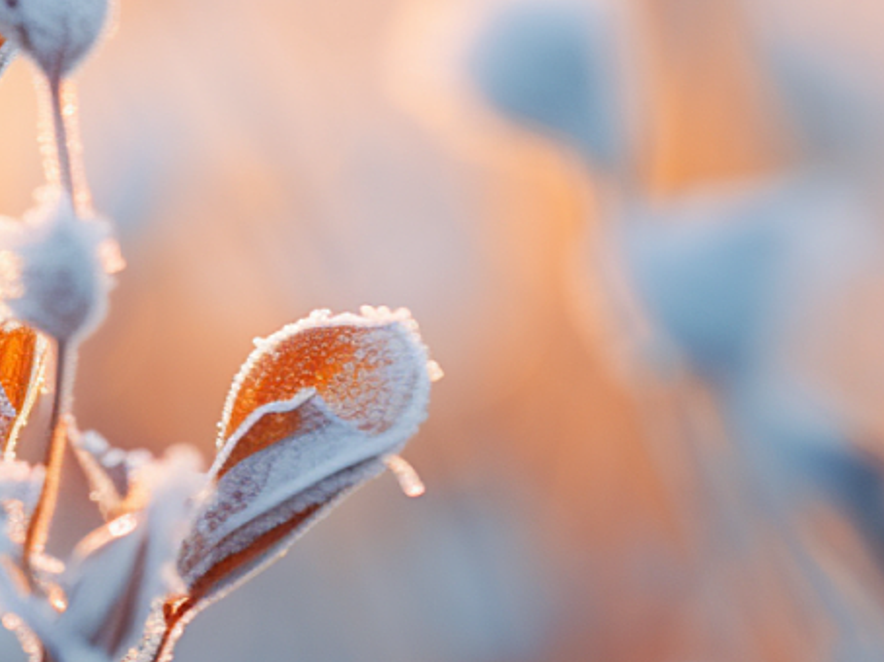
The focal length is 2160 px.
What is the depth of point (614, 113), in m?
0.213
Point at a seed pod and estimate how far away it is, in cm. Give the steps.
Pixel: (304, 437)
Edge pixels: (185, 590), (405, 312)
Size in pixels = √((405 − 185)² + (590 − 312)²) = 355 px
Actual size ≈ 2.2 cm
Depth = focal length × actual size / size in pixels = 2160 × 2.2 / 355 = 13.4 cm
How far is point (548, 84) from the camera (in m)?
0.216
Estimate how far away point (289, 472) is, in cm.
13.4
